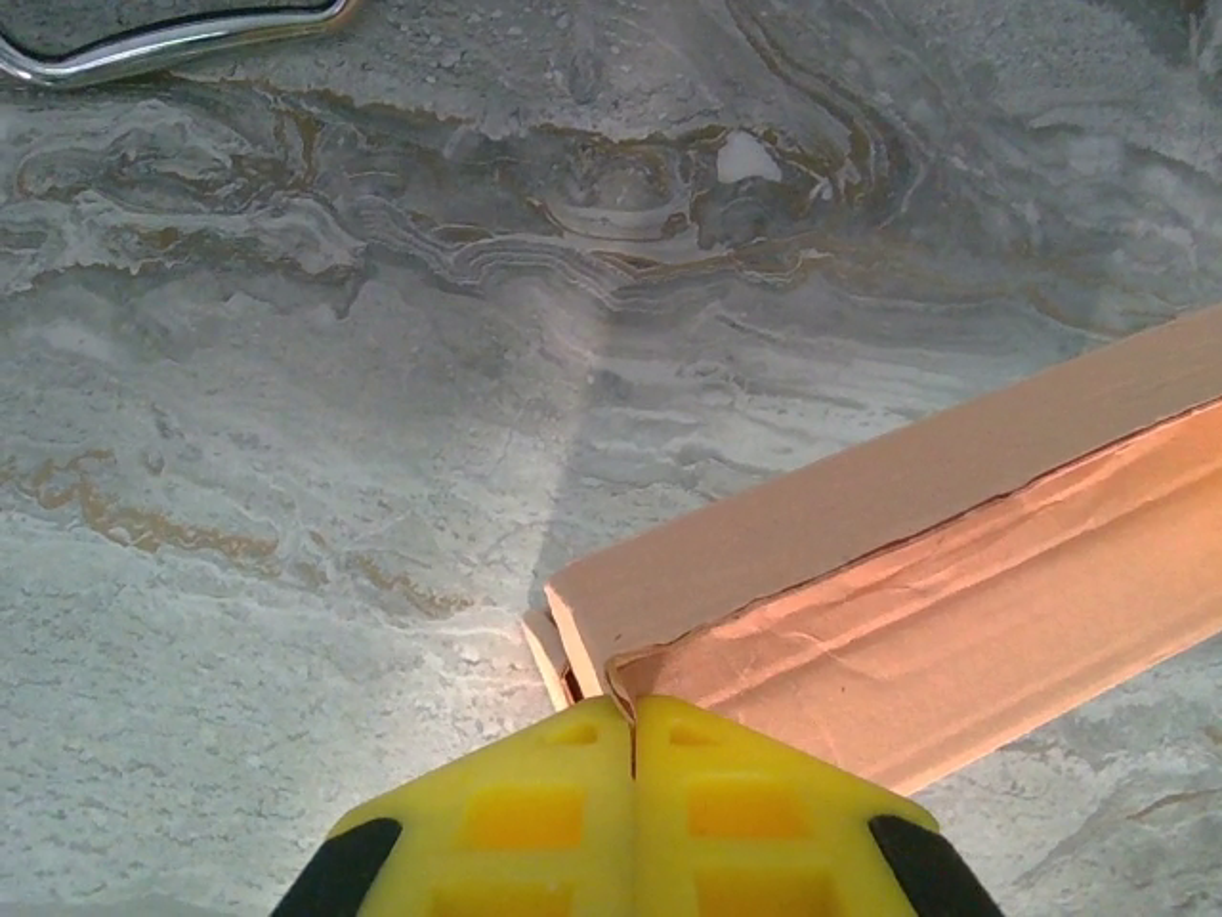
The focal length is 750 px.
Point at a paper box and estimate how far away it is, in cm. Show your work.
Position in the image: (909, 600)
Opposite edges: (863, 445), (987, 751)
Size in the image = sqrt((987 - 863)**2 + (751 - 445)**2) = 330 px
Actual size ~ 5.2 cm
Depth = focal length * actual size / size in the image = 750 * 5.2 / 330 = 11.8 cm
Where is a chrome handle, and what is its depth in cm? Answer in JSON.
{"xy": [159, 46], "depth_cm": 20.2}
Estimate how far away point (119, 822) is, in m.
0.188
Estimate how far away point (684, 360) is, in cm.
23.0
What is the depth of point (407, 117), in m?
0.223
